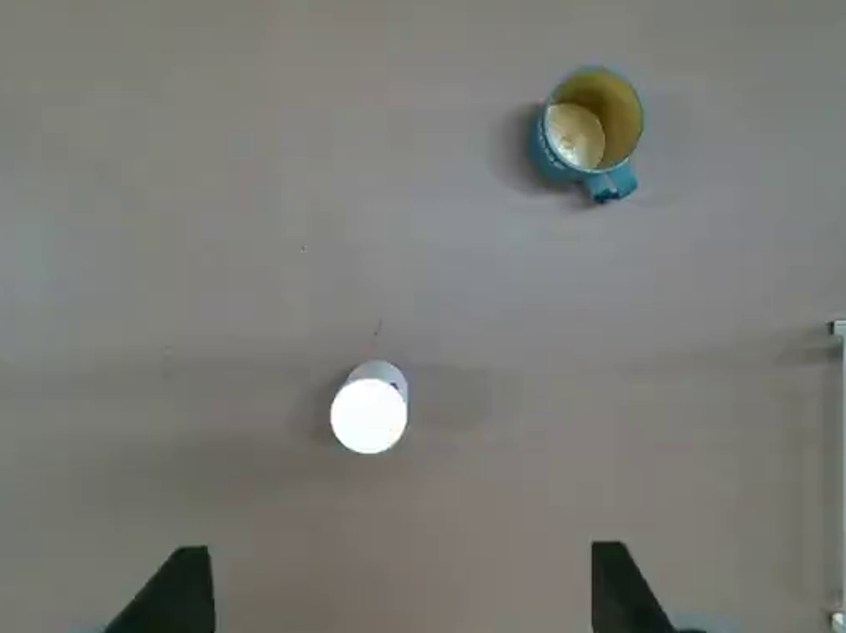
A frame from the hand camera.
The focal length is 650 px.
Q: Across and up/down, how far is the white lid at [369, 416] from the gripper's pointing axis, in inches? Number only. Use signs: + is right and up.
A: [-1.9, -2.2]
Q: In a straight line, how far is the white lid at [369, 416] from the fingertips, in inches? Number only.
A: 13.4
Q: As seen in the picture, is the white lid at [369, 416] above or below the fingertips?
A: above
